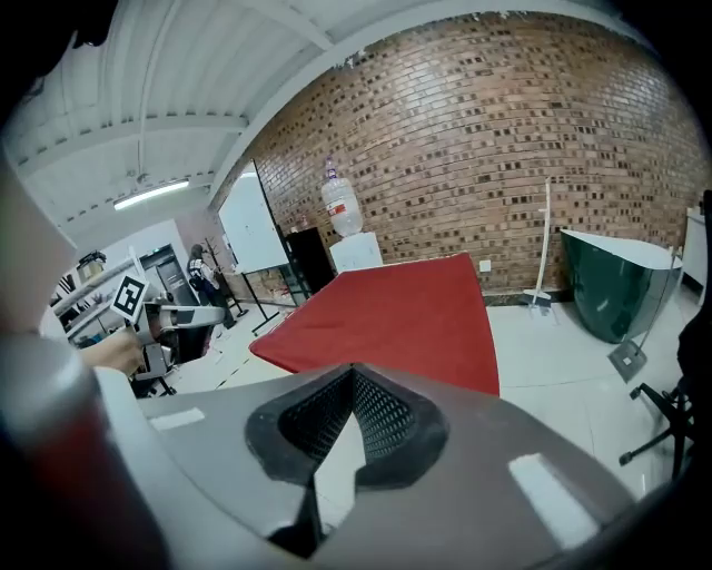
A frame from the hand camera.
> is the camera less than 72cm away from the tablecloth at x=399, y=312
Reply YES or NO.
YES
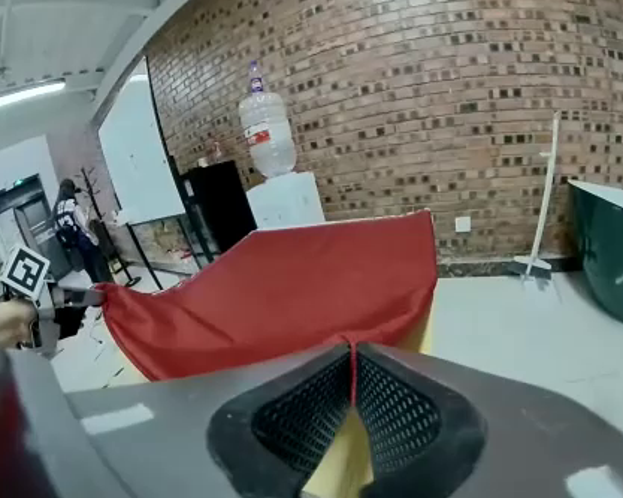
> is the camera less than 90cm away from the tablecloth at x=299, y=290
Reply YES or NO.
YES
